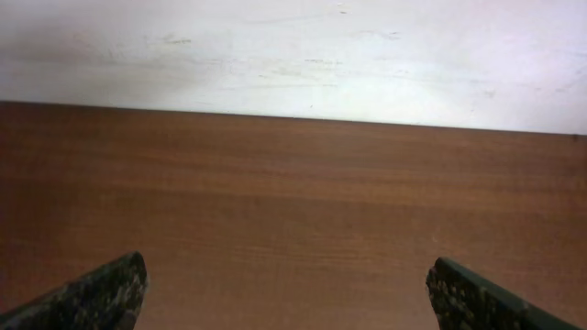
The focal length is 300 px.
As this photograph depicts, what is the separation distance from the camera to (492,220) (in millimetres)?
473

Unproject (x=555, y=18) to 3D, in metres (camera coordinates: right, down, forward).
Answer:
(0.284, -0.160, 0.321)

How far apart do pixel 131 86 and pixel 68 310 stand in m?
0.517

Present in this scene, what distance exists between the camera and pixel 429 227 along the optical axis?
1.537 ft

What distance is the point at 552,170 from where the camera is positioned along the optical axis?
50.6 centimetres

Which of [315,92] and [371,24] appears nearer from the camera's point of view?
[371,24]

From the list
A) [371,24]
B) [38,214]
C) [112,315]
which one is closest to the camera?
[112,315]

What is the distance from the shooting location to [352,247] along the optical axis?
45.7 cm

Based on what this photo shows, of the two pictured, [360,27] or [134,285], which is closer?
[134,285]

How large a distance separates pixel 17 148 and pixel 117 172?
198 mm

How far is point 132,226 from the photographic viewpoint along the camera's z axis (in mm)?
471

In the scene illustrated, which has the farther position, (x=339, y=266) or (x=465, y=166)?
(x=465, y=166)

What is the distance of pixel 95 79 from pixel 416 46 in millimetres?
494

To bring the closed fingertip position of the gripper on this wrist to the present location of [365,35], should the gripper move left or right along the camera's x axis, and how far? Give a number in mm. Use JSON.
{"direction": "right", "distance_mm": 88}

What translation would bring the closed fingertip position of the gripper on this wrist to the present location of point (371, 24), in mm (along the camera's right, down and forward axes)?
(90, -199, 249)

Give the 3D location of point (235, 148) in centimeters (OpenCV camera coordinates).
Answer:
(-10.3, -3.2, 52.4)

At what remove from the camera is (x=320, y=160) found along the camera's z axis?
51.4 cm

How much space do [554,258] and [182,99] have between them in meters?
0.652

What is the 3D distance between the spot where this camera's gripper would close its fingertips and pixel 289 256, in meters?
0.372

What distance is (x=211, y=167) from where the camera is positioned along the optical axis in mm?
510

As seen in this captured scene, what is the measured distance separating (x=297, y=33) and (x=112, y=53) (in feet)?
0.899

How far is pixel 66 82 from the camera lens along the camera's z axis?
0.500 m

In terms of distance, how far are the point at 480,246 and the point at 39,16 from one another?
27.14 inches

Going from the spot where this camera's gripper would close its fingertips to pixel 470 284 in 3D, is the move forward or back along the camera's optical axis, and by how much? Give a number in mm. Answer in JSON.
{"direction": "back", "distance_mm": 18}

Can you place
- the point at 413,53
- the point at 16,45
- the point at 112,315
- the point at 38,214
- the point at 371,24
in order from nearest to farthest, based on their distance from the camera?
the point at 112,315 < the point at 371,24 < the point at 413,53 < the point at 16,45 < the point at 38,214

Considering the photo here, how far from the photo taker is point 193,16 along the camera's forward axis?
1.164 feet

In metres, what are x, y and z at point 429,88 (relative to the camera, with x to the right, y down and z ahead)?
(0.203, -0.116, 0.443)
